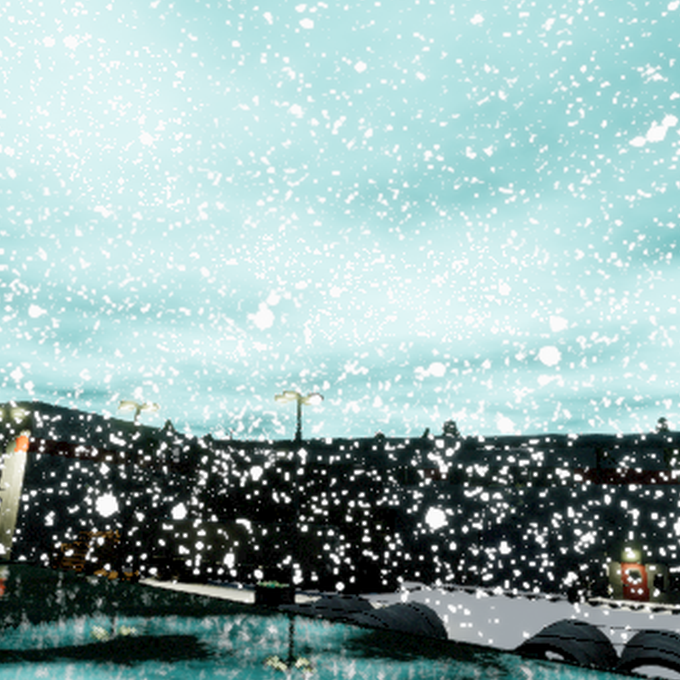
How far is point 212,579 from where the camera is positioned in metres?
46.2

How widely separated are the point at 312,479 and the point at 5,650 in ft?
146

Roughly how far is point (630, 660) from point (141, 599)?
450 centimetres

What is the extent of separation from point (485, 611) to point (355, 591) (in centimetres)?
822

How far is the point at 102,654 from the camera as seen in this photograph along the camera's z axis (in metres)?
2.16

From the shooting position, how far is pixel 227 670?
81.6 inches

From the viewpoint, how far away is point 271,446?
6012 cm

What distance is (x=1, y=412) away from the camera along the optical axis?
4035 centimetres

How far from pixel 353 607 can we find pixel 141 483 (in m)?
48.1

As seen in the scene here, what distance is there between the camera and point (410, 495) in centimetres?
5419

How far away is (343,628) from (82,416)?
150ft

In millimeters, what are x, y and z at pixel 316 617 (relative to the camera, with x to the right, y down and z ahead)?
(-142, 1393, 3379)

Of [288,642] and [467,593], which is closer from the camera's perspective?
[288,642]

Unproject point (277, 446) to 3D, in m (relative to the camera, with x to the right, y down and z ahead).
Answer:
(-6.01, 9.71, 59.88)

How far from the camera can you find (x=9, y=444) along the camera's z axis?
43867 millimetres

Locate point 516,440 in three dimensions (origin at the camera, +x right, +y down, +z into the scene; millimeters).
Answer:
(12914, 7523, 51820)

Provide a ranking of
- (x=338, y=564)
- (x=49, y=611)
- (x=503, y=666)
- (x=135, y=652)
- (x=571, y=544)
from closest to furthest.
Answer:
(x=135, y=652) < (x=503, y=666) < (x=49, y=611) < (x=338, y=564) < (x=571, y=544)

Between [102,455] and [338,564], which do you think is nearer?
[338,564]

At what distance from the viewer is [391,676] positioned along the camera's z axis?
2175 mm

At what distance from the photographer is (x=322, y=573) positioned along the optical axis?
39411mm

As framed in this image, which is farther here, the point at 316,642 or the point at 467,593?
the point at 467,593

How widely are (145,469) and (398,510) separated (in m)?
21.0

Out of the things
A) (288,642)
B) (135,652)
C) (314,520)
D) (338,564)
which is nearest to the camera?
(135,652)
